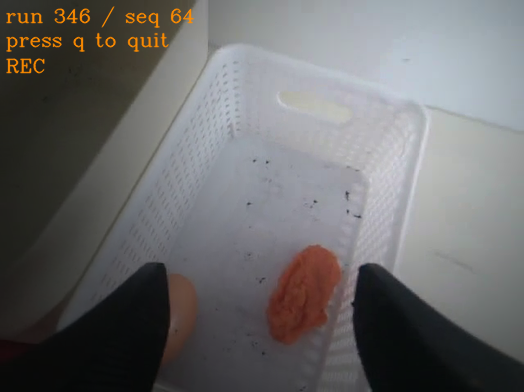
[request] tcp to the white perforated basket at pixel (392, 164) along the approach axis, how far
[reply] 165 mm
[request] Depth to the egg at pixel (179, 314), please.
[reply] 237 mm
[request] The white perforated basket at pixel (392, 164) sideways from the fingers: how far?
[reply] right by 92 mm
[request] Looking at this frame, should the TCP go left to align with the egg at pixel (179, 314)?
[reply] yes
